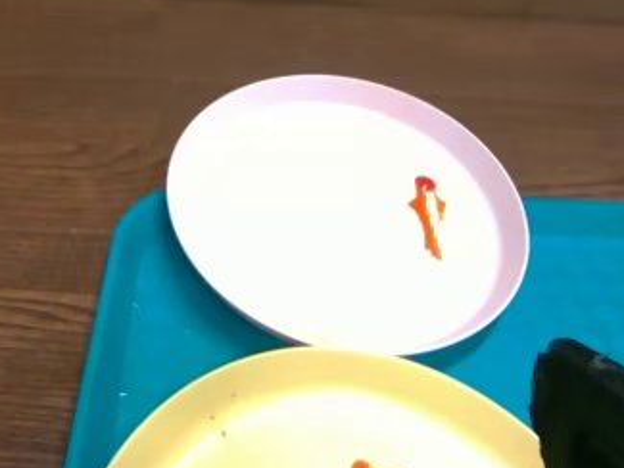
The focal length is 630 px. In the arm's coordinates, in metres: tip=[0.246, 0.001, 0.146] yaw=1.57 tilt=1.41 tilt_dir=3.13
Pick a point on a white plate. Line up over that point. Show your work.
White plate: pixel (304, 152)
Where the gripper would land: below the image
Error right in the image: about 0.052 m
Error up in the image: about 0.236 m
Image right, in the arm's axes = (cos(yaw), sin(yaw)) = (cos(1.57), sin(1.57)) = (0.001, 1.000)
Image up, in the arm's axes = (-sin(yaw), cos(yaw)) = (-1.000, 0.001)
Move = error right * image right + error up * image up = 0.052 * (0.001, 1.000) + 0.236 * (-1.000, 0.001) = (-0.236, 0.052) m
Goal = tip + move = (0.246, 0.001) + (-0.236, 0.052) = (0.010, 0.053) m
Distance to move = sqrt((-0.236)^2 + 0.052^2) = 0.242 m
Lined up already (within 0.02 m)? 0.242 >= 0.02, so no
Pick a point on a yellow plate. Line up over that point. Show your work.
Yellow plate: pixel (300, 411)
Where the gripper would land: below the image
Error right in the image: about 0.040 m
Error up in the image: about 0.084 m
Image right, in the arm's axes = (cos(yaw), sin(yaw)) = (cos(1.57), sin(1.57)) = (0.001, 1.000)
Image up, in the arm's axes = (-sin(yaw), cos(yaw)) = (-1.000, 0.001)
Move = error right * image right + error up * image up = 0.040 * (0.001, 1.000) + 0.084 * (-1.000, 0.001) = (-0.084, 0.040) m
Goal = tip + move = (0.246, 0.001) + (-0.084, 0.040) = (0.162, 0.041) m
Distance to move = sqrt((-0.084)^2 + 0.040^2) = 0.093 m
Lined up already (within 0.02 m)? 0.093 >= 0.02, so no
